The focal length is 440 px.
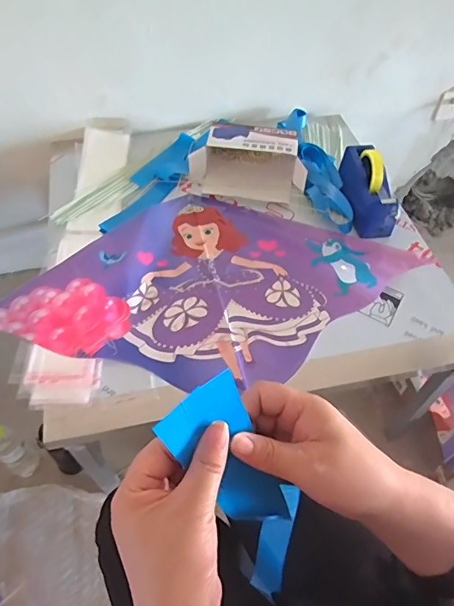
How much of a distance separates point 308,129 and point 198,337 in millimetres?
683

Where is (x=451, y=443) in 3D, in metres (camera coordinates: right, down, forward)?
(0.506, 0.315, 1.000)

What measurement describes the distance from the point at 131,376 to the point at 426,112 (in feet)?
3.857

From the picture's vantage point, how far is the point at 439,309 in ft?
2.724

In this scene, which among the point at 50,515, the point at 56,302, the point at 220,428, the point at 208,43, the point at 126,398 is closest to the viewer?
the point at 220,428

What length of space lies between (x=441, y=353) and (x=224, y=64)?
34.23 inches

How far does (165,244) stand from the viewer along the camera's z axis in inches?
35.94

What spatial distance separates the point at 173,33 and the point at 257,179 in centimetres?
39.8

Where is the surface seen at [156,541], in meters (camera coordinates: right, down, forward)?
(-0.041, 0.140, 0.261)

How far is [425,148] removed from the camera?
4.679 feet

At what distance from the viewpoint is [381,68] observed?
1163mm

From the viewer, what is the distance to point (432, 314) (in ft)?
2.705

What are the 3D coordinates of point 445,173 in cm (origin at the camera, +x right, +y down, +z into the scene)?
(74.9, -44.2, 152.2)

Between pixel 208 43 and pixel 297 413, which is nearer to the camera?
pixel 297 413

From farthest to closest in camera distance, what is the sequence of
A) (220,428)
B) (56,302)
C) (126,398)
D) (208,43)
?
(208,43), (56,302), (126,398), (220,428)

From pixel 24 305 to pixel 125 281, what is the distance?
185 millimetres

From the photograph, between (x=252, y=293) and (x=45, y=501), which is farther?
(x=45, y=501)

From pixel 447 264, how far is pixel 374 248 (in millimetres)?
726

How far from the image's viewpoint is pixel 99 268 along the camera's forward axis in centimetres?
85.3

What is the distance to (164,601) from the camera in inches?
9.65

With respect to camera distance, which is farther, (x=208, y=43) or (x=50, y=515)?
(x=208, y=43)

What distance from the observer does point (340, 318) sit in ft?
2.669

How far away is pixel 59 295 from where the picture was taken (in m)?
0.807
